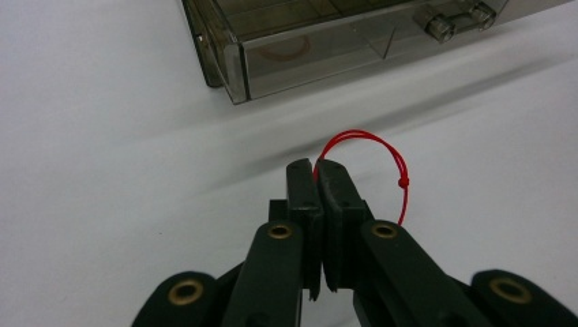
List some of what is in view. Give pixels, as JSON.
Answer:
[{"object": "smoky clear plastic organizer box", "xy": [327, 41]}]

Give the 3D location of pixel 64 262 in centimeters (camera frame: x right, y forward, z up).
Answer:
(-10.0, 13.1, -4.5)

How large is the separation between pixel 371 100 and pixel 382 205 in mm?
72

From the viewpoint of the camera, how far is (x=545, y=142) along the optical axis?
176 millimetres

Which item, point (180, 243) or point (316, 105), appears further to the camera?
point (316, 105)

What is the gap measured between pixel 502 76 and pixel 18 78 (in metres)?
0.322

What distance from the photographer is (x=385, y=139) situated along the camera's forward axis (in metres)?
0.173

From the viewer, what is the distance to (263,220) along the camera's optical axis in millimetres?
145

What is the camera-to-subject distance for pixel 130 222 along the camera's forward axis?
0.142 meters

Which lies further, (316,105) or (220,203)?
(316,105)

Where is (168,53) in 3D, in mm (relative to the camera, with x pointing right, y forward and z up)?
(-83, 204, 76)

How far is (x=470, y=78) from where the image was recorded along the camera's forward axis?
0.202 m

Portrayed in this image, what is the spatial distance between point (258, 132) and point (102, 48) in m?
0.133

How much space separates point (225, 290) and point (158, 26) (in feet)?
0.723

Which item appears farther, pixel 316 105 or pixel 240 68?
pixel 316 105

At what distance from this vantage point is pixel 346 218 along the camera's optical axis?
76mm

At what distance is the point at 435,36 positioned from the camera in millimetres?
139

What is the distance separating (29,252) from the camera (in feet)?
0.436
